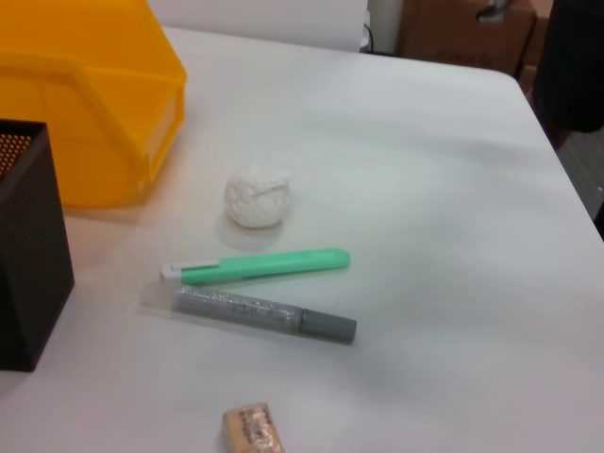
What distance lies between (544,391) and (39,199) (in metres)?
0.289

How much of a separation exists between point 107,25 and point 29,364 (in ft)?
0.912

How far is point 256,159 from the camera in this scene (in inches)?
19.65

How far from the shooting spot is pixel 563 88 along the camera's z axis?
1.183 meters

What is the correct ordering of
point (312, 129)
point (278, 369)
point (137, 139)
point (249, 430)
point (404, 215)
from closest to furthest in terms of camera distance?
point (249, 430) < point (278, 369) < point (137, 139) < point (404, 215) < point (312, 129)

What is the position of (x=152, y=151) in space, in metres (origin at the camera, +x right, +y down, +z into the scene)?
(-0.101, -0.055, 0.408)

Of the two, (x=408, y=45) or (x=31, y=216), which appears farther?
(x=408, y=45)

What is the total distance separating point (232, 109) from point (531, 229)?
0.302 meters

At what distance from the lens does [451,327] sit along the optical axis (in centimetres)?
35.8

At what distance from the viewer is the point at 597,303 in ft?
1.283

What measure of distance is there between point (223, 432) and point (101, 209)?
20.6cm

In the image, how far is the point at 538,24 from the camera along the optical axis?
232.9cm

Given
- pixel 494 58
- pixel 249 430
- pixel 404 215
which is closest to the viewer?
pixel 249 430

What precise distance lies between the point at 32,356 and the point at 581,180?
236.9 cm

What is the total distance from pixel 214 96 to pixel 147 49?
0.138 meters

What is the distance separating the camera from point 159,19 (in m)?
0.763

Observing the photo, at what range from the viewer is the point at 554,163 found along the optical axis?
548mm

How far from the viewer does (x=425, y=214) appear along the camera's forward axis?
1.497ft

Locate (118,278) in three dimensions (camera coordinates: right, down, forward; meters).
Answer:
(-0.111, 0.031, 0.362)

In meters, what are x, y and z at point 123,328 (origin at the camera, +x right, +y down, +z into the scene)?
(-0.098, 0.057, 0.329)

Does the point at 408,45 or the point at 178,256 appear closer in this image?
the point at 178,256

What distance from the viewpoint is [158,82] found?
1.555 ft

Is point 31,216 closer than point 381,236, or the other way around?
point 31,216
